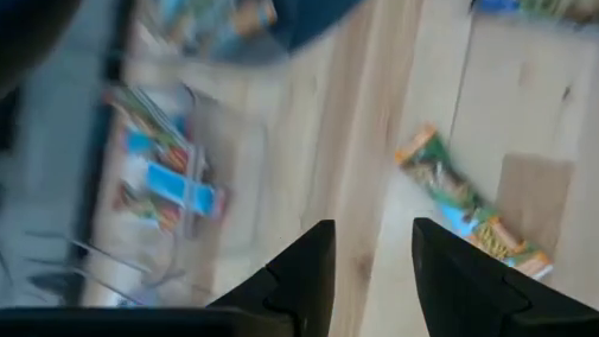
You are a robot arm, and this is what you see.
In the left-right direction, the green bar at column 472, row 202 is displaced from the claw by 3.4 inches right.
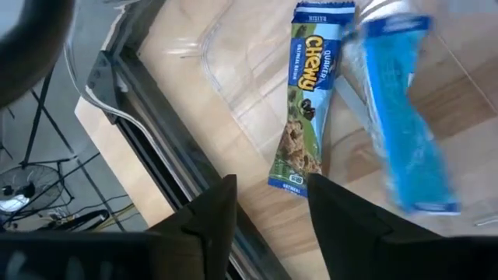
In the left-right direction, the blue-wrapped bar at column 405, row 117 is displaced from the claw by 2.9 inches right.
